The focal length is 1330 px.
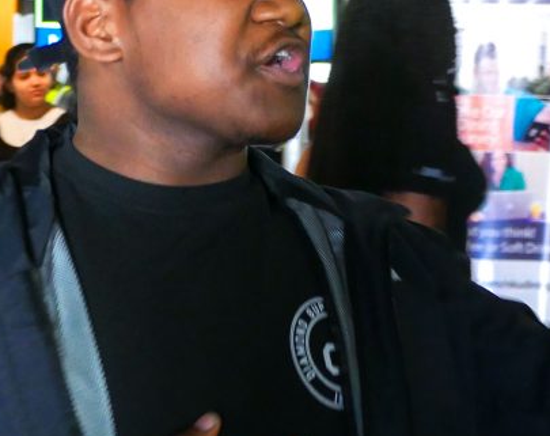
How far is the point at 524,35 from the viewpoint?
4.91 meters

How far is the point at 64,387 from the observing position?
44.7 inches

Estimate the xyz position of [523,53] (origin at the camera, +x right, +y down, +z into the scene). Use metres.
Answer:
(0.92, -0.61, 4.93)

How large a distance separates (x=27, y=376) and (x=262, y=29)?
404mm

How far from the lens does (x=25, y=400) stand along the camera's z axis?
3.70ft

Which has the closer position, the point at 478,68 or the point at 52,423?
the point at 52,423

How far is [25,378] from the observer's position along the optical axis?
113 cm

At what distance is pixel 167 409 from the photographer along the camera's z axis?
1173 millimetres

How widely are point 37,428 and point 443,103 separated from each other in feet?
5.45

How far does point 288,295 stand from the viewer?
1292mm

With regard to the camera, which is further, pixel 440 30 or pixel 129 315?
pixel 440 30

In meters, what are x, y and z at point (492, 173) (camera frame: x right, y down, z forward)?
(0.82, -0.17, 4.99)

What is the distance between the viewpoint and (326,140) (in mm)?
2645

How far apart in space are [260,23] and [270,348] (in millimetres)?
312

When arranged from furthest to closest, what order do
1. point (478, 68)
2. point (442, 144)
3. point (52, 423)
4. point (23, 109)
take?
point (23, 109) > point (478, 68) > point (442, 144) > point (52, 423)

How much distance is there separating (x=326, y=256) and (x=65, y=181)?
27cm

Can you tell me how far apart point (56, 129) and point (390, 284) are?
40 cm

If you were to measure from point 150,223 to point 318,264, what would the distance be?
0.57 feet

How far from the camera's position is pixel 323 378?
4.14ft

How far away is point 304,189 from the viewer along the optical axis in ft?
4.54

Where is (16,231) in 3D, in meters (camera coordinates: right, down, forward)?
(-0.23, 0.01, 1.21)

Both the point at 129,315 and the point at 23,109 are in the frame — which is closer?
the point at 129,315

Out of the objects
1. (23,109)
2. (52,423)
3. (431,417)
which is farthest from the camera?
(23,109)
